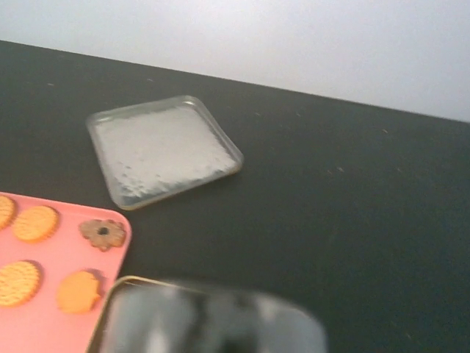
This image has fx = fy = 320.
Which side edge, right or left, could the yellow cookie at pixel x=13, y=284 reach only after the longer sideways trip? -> right
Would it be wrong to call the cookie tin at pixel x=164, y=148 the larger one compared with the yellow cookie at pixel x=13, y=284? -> no
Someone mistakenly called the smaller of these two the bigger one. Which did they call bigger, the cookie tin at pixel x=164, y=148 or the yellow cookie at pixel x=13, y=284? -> the yellow cookie
